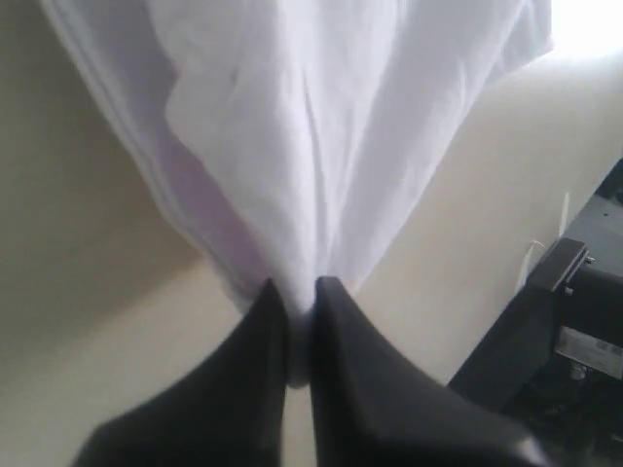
Roughly how far is the spot at pixel <98, 200> from the spot at pixel <388, 23> in the actual scene? (in inches) Use a full sentence. -> The direct distance between the spot at pixel <98, 200> and the spot at pixel <388, 23> works out to 5.0 in.
What's the distance from my viewpoint to the spot at pixel <264, 332>? (in inches) Use a full sentence. -> The z-distance from the camera to the spot at pixel <264, 332> is 3.4 in.
Depth estimate for the spot at pixel <388, 23>, please. (in inches) Use a full sentence. -> Measured from the camera, the spot at pixel <388, 23> is 7.3 in away.
distance camera the spot at pixel <98, 200>
(in inches) Use a full sentence. -> In camera coordinates, the spot at pixel <98, 200> has a depth of 4.8 in.
What's the spatial distance between the spot at pixel <613, 157> and the spot at pixel <313, 26>? (in inches) Use a full sentence. -> The segment joining the spot at pixel <613, 157> and the spot at pixel <313, 26> has a length of 26.2 in.
Estimate the distance between the camera and the spot at pixel <613, 157>. (in inches) Use a full sentence. -> The spot at pixel <613, 157> has a depth from the camera of 26.5 in.
Compute the depth of the spot at pixel <160, 324> in camera coordinates. (in inches) Use a full sentence. -> The spot at pixel <160, 324> is at a depth of 5.7 in.
